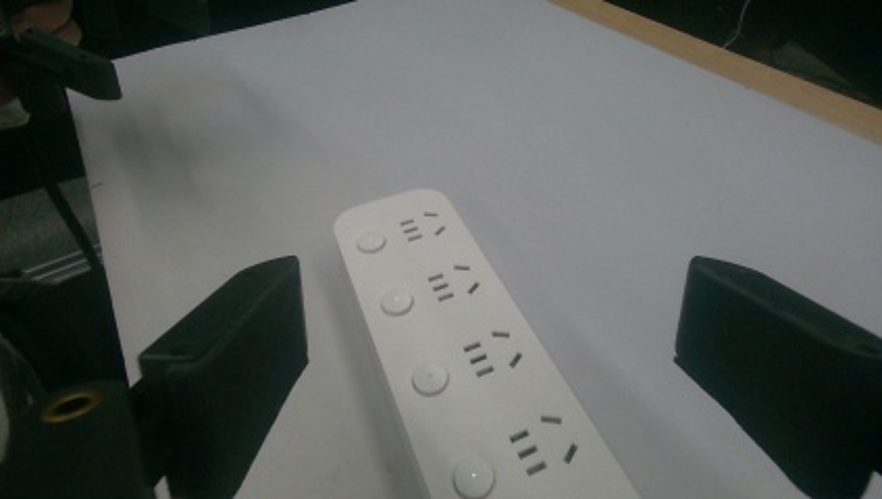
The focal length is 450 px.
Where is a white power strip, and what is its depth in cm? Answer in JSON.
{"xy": [500, 431], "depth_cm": 17.4}
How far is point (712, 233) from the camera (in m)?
0.285
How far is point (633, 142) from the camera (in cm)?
34.9
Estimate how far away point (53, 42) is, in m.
0.231
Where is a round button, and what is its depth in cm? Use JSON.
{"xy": [473, 473], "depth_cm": 16.3}
